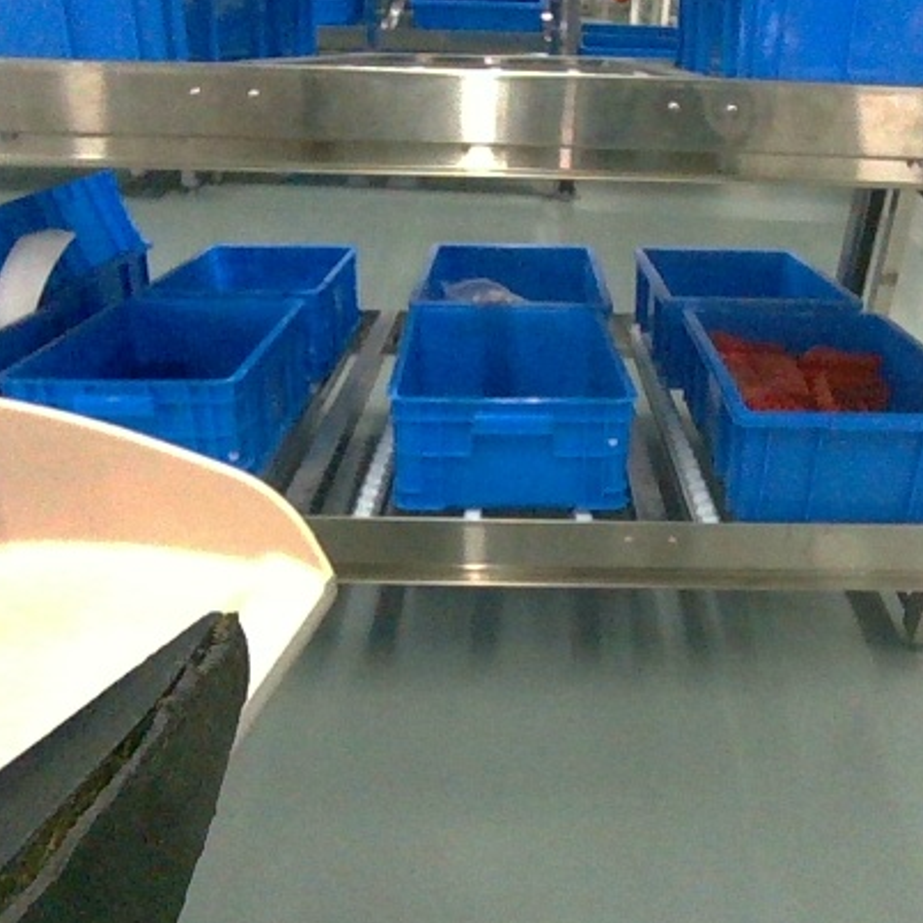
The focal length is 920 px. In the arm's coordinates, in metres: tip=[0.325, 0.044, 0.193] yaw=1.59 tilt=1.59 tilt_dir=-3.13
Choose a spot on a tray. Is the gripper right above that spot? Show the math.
Tray: at (63, 543)
Spot straight below the gripper: below the image
Offset right in the image ≈ -0.162 m
Offset up in the image ≈ 0.157 m
Image right, in the arm's axes = (cos(yaw), sin(yaw)) = (cos(1.59), sin(1.59)) = (-0.019, 1.000)
Image up, in the arm's axes = (-sin(yaw), cos(yaw)) = (-1.000, -0.019)
Move = offset right · image right + offset up · image up = -0.162 · (-0.019, 1.000) + 0.157 · (-1.000, -0.019) = (-0.154, -0.165) m
New position = tip + move = (0.325, 0.044) + (-0.154, -0.165) = (0.171, -0.121) m
Distance to move = √((-0.154)² + (-0.165)²) = 0.226 m
Lined up (within 0.02 m)? 0.226 ≥ 0.02, so no
